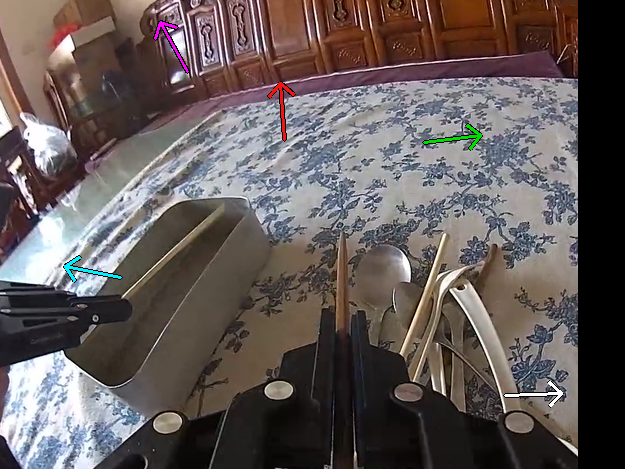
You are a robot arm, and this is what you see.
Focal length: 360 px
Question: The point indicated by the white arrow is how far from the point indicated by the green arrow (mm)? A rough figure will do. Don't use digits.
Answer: Three hundred thirty-two millimetres

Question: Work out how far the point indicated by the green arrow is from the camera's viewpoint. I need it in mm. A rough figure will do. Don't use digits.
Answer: Three hundred eighty-one millimetres

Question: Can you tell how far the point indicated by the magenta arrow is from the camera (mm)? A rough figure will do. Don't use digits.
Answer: One thousand six hundred nineteen millimetres

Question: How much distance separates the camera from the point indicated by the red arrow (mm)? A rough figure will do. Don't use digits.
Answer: One thousand three hundred sixty-nine millimetres

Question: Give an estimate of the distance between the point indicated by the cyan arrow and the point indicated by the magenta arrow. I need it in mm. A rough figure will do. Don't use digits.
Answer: One thousand six hundred eighty-two millimetres

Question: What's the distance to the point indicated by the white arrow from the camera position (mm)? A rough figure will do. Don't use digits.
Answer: One hundred forty-five millimetres

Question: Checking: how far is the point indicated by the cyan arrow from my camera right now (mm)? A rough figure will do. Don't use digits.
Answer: Five hundred eight millimetres

